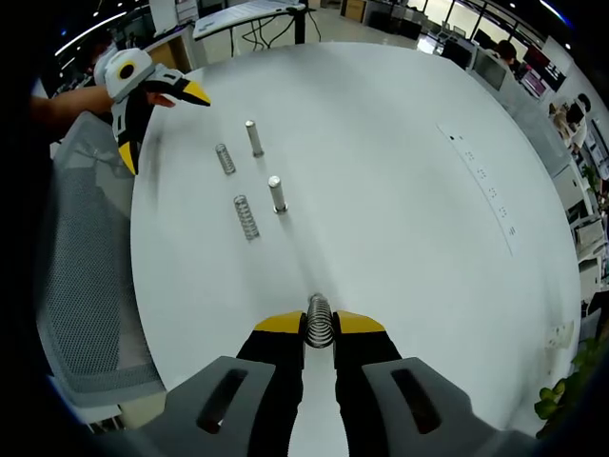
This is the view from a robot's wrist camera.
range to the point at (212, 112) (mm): 295
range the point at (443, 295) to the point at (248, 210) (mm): 255
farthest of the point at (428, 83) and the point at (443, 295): point at (428, 83)
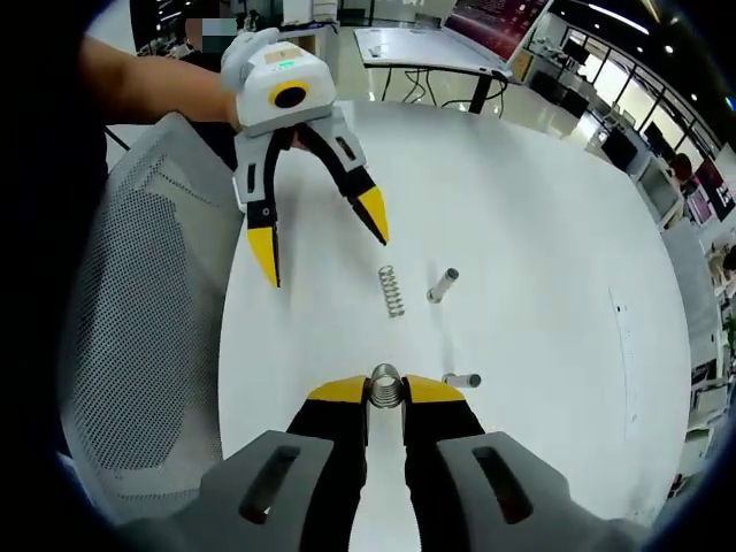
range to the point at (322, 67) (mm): 120
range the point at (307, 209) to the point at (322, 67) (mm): 188
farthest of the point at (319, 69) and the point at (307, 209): point at (307, 209)
